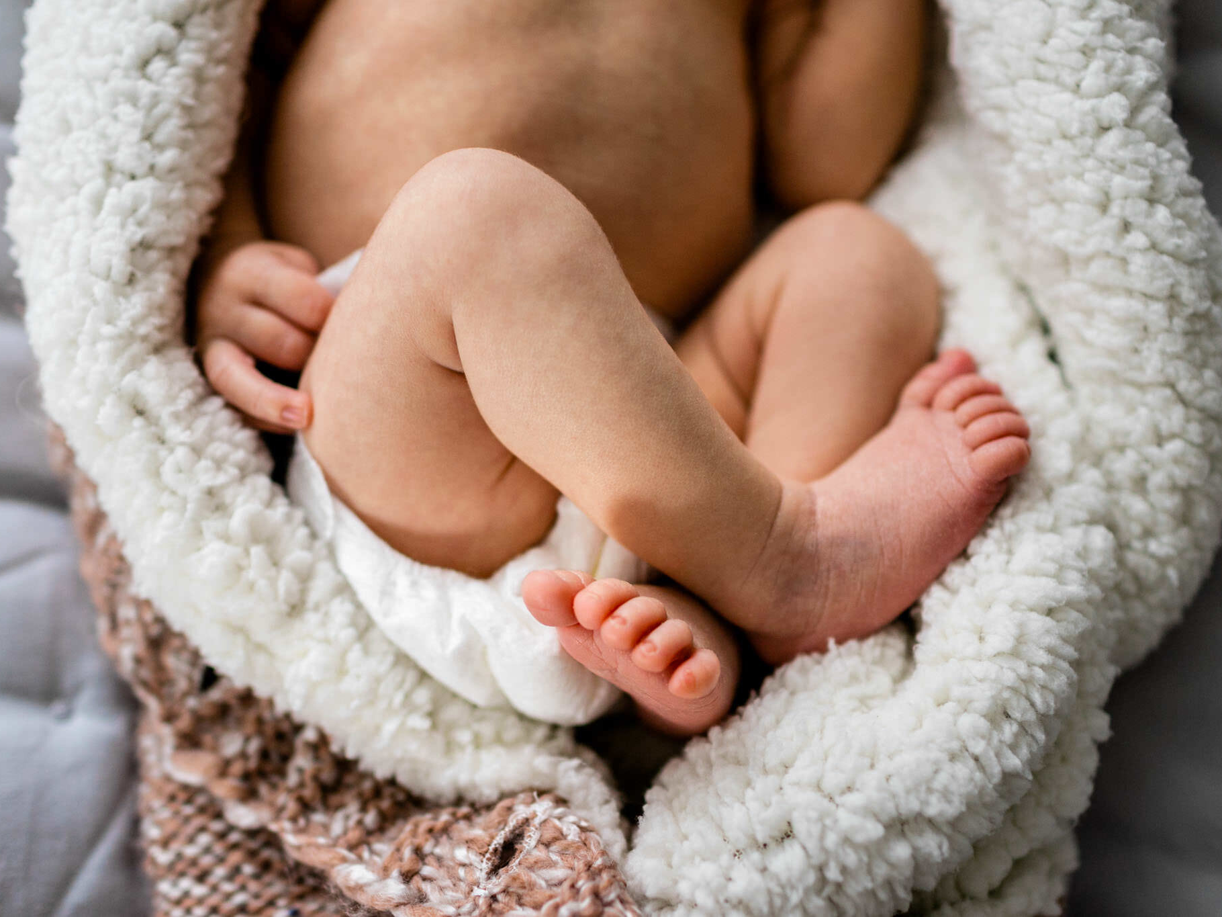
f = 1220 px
| closer to viewer the spot at (714, 154) vs the white diaper | white diaper |
| lens-to-spot at (345, 62) distance (cm) | 29.2 |
| the spot at (485, 756) camera distance (cm) | 27.2 |
